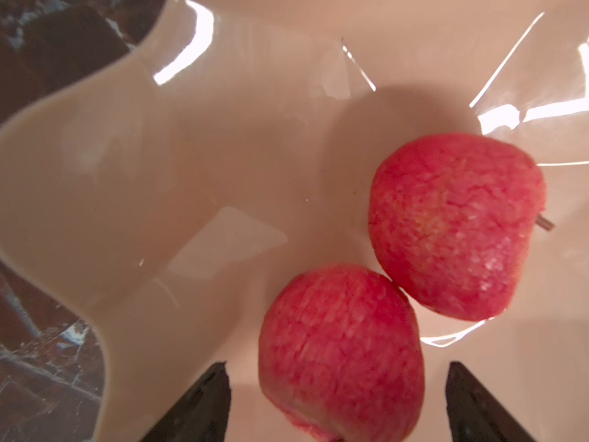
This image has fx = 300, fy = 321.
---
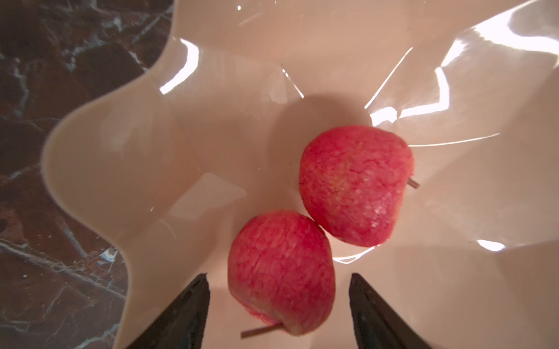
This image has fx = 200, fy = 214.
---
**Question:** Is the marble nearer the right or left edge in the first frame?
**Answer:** Left

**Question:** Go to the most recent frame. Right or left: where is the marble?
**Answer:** Left

